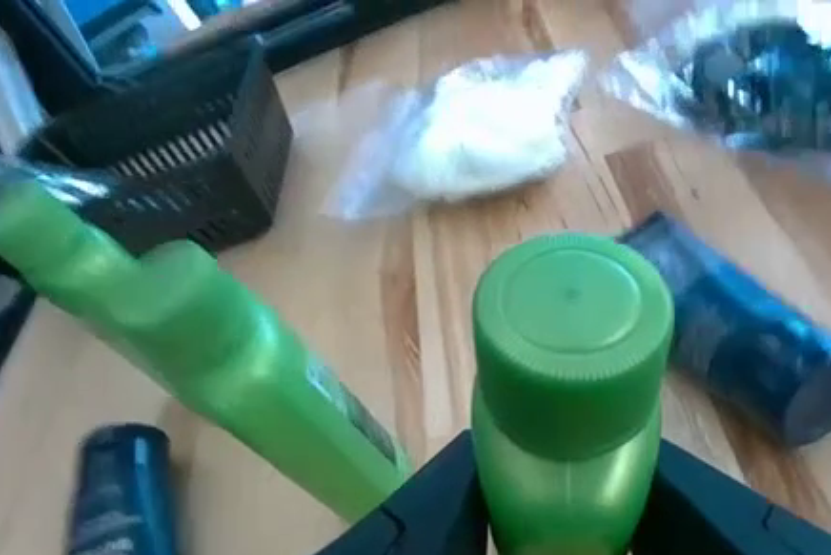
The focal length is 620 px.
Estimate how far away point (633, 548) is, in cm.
9.5
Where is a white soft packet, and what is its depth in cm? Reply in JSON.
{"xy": [492, 115], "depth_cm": 25.8}
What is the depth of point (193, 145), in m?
0.35
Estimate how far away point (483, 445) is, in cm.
7.8
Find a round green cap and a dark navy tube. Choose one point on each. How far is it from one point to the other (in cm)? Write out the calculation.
Round green cap: pixel (568, 411), depth ≈ 6.3 cm
Dark navy tube: pixel (749, 344), depth ≈ 15.5 cm
Gap across the image ≈ 5.5 cm
Depth gap = 15.5 − 6.3 = 9.2 cm
Total distance = √(gap across the image² + depth gap²) = √(5.5² + 9.2²) = 10.7 cm
